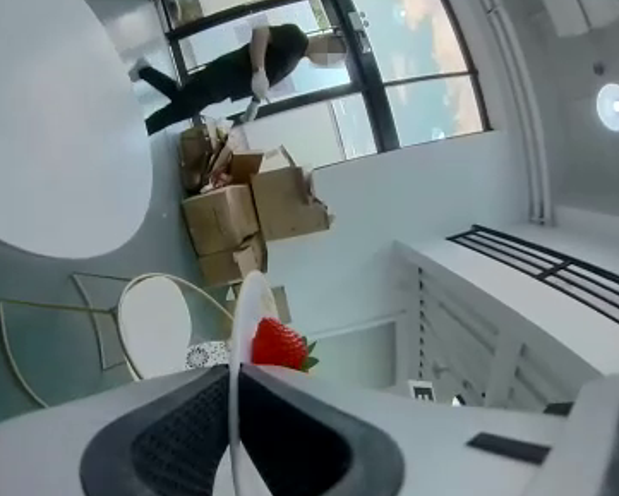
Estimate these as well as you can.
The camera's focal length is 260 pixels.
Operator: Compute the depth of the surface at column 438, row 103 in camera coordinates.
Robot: 368.1 centimeters.
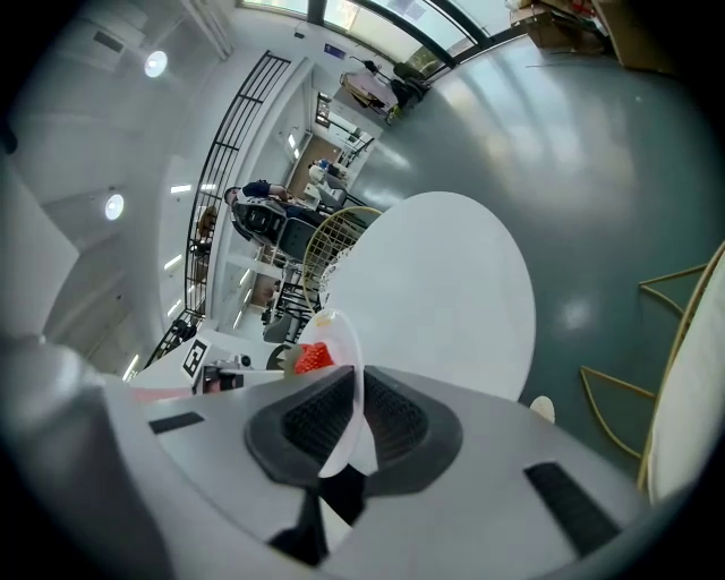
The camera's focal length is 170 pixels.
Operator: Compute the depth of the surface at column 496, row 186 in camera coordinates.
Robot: 76.3 centimeters.
